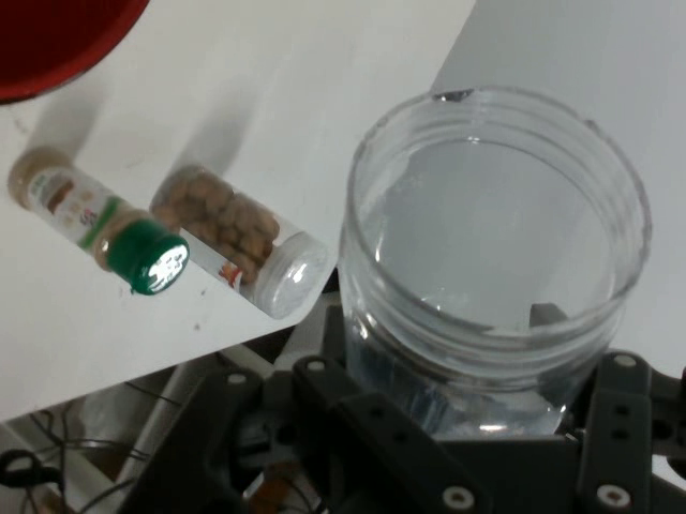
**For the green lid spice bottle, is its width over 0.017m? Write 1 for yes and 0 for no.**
1

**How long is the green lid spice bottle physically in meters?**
0.108m

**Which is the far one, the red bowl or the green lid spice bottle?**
the green lid spice bottle

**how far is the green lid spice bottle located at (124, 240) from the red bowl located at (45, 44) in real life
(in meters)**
0.100m

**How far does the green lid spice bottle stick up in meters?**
0.103m

